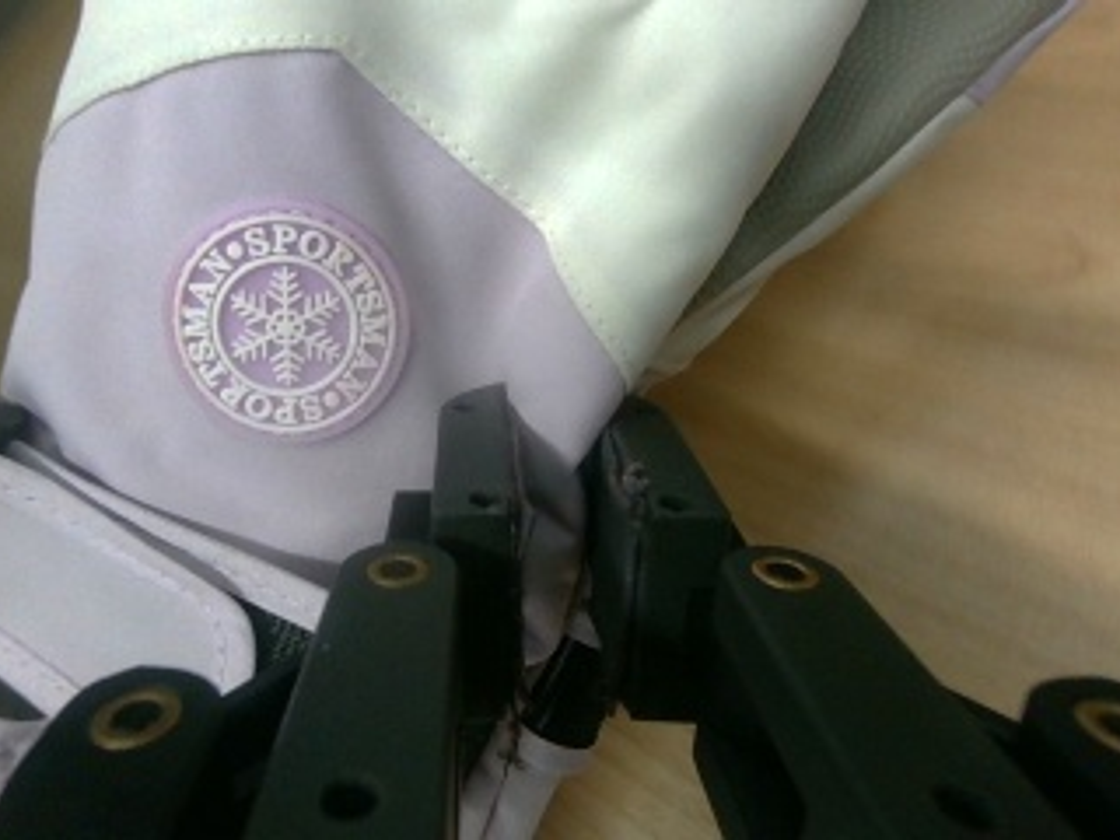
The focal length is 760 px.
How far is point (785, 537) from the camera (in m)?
0.160
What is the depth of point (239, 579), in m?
0.102
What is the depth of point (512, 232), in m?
0.096
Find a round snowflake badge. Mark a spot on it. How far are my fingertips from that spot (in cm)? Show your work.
Where the fingertips would meet: at (530, 477), depth ≈ 11.2 cm
Round snowflake badge: at (288, 323), depth ≈ 9.7 cm
Ahead = object depth − fingertip depth = 9.7 − 11.2 = -1.5 cm
Right of the fingertips ≈ -3.2 cm
Down from the fingertips ≈ -2.1 cm
Straight-line distance = √(ahead² + right² + down²) = √((-1.5)² + (-3.2)² + (-2.1)²) = 4.1 cm
